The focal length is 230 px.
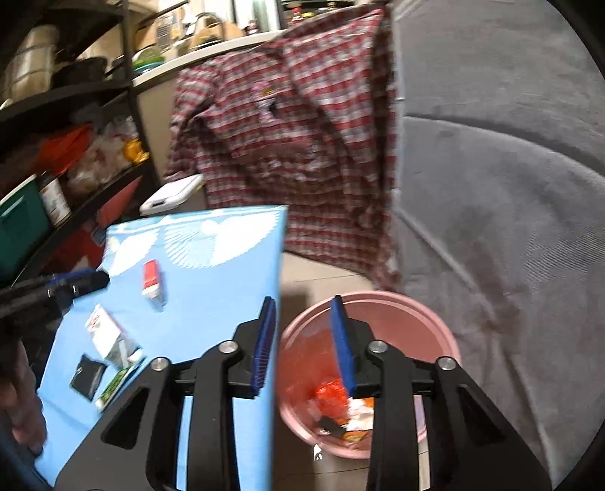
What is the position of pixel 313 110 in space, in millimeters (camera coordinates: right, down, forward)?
(30, -364, 539)

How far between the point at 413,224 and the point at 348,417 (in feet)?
1.295

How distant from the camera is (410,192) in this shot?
381 millimetres

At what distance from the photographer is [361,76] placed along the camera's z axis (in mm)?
356

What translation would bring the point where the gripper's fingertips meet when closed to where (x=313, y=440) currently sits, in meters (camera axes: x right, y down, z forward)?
(0.011, 0.174, 0.060)

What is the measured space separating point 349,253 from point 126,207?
2.840 feet

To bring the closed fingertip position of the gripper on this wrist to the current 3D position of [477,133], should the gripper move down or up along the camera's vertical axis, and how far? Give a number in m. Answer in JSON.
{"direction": "up", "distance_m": 0.162}

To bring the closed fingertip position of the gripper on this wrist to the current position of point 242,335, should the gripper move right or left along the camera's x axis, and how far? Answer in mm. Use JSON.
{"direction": "left", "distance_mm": 25}

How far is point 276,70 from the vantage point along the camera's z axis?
1.699 ft

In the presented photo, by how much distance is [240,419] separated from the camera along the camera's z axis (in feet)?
0.570

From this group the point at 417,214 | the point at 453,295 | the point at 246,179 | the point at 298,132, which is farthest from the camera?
the point at 246,179

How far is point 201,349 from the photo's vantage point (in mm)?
247

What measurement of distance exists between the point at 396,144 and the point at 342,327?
44.0 cm

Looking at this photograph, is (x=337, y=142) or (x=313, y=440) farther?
(x=337, y=142)

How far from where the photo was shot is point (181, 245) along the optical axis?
17.90 inches

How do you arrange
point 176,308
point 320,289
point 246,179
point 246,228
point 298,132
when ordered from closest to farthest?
point 176,308
point 246,228
point 298,132
point 320,289
point 246,179

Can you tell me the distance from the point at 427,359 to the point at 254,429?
27.6 cm

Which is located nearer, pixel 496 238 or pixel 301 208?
pixel 496 238

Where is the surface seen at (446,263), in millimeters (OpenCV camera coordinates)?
(211, 23, 294)

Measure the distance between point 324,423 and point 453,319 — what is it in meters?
0.302

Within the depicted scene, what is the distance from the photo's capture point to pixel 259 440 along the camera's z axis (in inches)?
6.16

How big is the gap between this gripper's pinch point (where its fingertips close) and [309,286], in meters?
0.657

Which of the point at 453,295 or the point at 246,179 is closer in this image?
the point at 453,295

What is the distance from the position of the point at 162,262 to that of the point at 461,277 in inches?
20.76

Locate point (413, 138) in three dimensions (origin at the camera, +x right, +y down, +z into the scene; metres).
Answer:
(0.190, -0.188, 0.335)

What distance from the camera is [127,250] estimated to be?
459mm

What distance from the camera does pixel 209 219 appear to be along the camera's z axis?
509 mm
